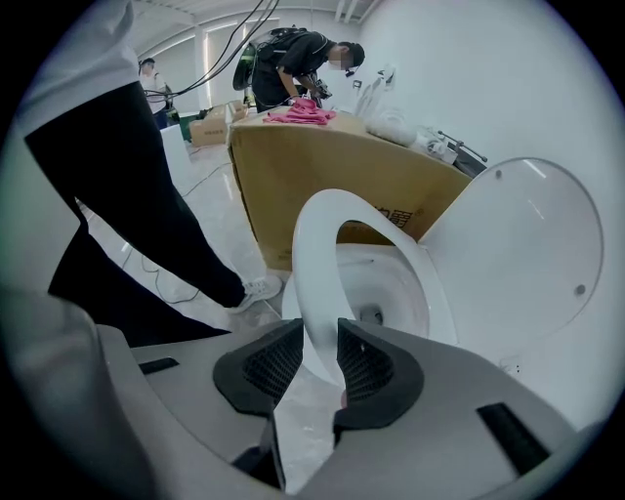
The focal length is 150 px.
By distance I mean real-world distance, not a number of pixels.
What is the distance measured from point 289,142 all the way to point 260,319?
707 millimetres

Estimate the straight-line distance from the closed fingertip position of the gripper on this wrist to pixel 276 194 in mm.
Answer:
384

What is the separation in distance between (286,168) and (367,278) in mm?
409

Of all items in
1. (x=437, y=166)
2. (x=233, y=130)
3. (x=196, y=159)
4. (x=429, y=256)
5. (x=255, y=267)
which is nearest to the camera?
(x=233, y=130)

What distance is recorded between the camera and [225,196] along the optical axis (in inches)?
42.63

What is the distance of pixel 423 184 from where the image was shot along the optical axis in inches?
14.23

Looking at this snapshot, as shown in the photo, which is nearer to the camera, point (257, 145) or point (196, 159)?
point (257, 145)

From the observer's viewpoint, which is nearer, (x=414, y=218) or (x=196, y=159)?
(x=414, y=218)

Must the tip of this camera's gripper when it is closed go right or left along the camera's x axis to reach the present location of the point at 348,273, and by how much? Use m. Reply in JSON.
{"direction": "right", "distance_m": 0.104}

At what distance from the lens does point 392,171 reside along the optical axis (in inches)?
13.48

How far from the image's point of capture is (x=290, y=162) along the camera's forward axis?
0.331 meters

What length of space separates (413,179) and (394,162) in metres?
0.086

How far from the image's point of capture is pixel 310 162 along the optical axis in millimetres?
332

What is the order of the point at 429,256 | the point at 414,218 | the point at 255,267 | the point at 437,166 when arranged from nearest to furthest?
the point at 437,166
the point at 429,256
the point at 414,218
the point at 255,267

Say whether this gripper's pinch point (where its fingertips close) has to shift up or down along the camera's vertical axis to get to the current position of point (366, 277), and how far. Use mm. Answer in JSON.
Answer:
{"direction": "down", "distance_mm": 45}

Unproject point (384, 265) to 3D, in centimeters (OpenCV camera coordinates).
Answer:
(21.0, 5.4, 44.2)

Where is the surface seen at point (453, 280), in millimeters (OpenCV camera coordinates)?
(349, 84, 295)

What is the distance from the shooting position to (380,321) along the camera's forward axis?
0.488 m

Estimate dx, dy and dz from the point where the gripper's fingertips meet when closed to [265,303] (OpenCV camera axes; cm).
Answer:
(-25.1, 21.8, 57.2)

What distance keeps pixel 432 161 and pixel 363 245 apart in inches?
12.21

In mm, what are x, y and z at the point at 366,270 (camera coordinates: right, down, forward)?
(157, 70, 456)

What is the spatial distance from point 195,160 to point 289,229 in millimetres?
2096

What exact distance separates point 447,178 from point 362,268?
0.388 meters

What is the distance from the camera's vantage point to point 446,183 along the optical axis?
0.344 metres

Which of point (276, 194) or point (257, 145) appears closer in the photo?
point (257, 145)

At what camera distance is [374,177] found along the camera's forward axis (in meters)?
0.361

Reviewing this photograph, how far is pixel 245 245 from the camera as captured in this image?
2.794 ft
